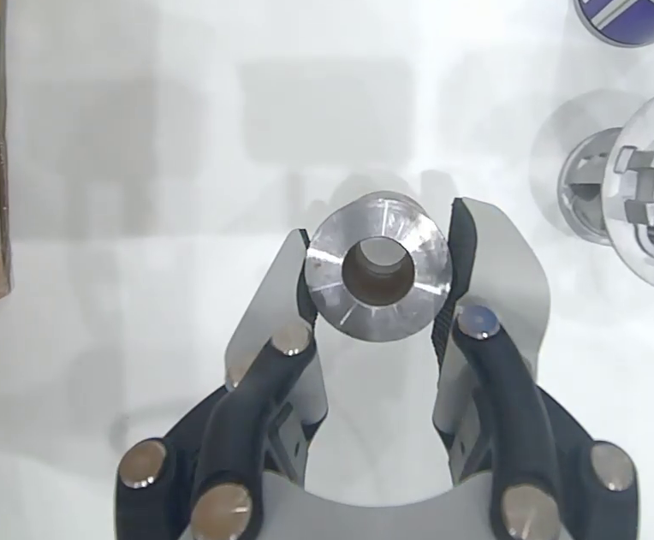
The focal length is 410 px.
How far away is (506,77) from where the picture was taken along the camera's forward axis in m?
0.142

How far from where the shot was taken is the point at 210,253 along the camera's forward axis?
183 mm

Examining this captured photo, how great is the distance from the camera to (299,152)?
0.544 ft

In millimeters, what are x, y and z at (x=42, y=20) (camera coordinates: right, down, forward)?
(-120, -103, 176)

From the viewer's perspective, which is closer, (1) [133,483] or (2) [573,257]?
(1) [133,483]

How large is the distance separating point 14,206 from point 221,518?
0.628 ft

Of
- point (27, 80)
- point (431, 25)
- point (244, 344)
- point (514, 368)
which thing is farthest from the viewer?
point (27, 80)

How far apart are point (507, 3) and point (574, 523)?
158 millimetres

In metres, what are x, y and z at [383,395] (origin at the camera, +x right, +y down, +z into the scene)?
(0.024, 0.054, 0.180)

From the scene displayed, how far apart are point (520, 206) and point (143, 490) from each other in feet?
0.463

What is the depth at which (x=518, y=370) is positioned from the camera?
0.232ft

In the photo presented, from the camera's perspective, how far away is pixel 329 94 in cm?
15.8

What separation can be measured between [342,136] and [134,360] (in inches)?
5.19

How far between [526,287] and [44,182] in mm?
200

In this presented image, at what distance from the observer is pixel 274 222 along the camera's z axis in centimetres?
17.5

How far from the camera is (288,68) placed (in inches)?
6.25

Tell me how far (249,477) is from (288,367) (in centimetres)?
2.0

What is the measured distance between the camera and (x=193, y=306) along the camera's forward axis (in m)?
0.190

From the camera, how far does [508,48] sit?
139mm

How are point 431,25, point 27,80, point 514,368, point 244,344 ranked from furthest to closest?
1. point 27,80
2. point 431,25
3. point 244,344
4. point 514,368

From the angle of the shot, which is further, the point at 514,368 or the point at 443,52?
the point at 443,52

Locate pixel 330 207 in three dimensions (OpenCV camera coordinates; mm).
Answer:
(1, -23, 168)
